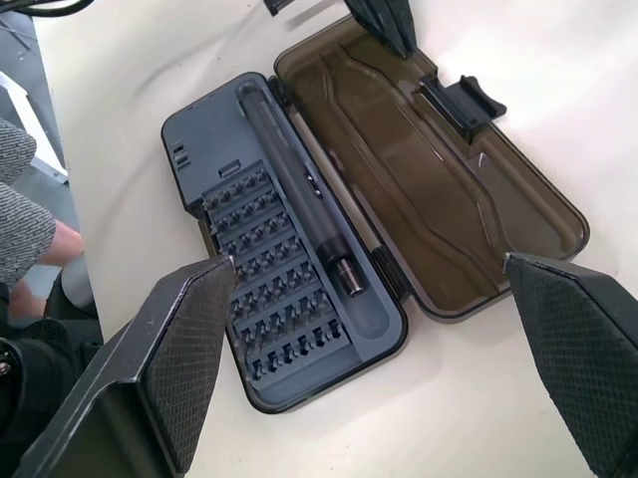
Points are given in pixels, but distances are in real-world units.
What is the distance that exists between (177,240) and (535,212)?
19.7 cm

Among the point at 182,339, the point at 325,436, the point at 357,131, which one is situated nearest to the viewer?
the point at 182,339

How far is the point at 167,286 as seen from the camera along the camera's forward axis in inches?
2.91

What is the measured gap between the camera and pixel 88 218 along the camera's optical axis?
272 millimetres

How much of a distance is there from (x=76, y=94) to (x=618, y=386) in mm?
404

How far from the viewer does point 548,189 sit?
18.7 centimetres

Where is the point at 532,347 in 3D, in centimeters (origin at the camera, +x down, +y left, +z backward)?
(2.5, -5.0, -8.9)

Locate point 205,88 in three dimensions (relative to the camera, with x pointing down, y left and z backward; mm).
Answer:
(-112, 81, -292)

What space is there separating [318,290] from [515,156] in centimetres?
12.1

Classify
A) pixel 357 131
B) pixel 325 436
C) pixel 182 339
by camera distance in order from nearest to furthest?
1. pixel 182 339
2. pixel 325 436
3. pixel 357 131

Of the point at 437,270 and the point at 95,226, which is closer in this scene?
the point at 437,270

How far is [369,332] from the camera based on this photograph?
0.18 m

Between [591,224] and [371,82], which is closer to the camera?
[591,224]

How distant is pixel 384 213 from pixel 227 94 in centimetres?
14.1

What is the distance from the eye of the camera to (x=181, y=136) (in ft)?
0.86

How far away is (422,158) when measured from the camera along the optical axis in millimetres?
214

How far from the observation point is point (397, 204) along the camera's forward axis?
0.673 ft

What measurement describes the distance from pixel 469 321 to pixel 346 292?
5.6 centimetres

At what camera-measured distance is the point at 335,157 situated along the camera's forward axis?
0.747 ft

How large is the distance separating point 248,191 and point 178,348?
168 millimetres

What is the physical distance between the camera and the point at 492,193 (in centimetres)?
19.5

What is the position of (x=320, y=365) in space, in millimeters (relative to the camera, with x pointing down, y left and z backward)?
(57, -3, -177)

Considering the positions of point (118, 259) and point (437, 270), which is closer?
point (437, 270)
